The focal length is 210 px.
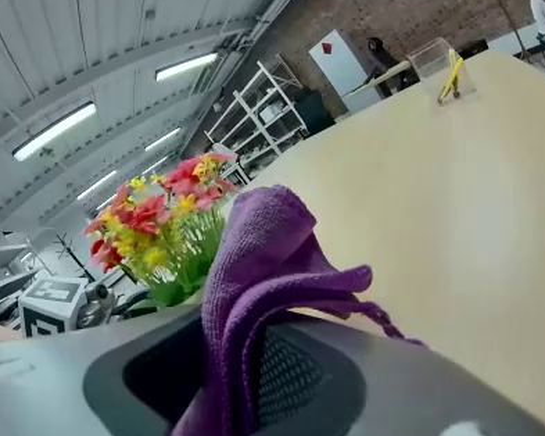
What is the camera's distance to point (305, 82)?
11.878ft

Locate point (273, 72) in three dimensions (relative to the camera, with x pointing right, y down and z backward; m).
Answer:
(0.134, -2.945, -3.781)

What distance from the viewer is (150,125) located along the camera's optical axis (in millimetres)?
4131

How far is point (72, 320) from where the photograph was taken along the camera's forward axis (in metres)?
0.13

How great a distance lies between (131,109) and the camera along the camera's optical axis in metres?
3.19

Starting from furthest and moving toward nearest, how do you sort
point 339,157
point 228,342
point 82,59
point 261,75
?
point 261,75 → point 82,59 → point 339,157 → point 228,342

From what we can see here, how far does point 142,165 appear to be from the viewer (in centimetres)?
468.3

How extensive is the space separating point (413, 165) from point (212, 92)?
18.318 feet

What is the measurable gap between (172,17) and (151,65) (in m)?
0.80

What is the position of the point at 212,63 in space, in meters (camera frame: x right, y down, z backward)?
(-1.076, -3.103, -3.455)

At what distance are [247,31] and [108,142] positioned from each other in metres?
3.54

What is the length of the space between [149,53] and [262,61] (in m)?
2.49

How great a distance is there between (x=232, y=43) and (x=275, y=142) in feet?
7.30

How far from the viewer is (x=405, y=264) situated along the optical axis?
0.17 m

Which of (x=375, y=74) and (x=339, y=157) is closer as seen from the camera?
(x=339, y=157)

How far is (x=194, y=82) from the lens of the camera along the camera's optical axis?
4025mm

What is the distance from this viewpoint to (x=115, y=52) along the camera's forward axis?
1689mm

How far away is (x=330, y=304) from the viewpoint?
0.10 meters

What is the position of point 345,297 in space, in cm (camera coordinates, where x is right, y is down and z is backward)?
(3.9, 4.1, -10.7)

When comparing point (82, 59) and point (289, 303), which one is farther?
point (82, 59)

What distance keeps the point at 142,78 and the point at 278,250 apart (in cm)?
401.7

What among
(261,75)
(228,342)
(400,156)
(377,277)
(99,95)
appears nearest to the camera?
(228,342)
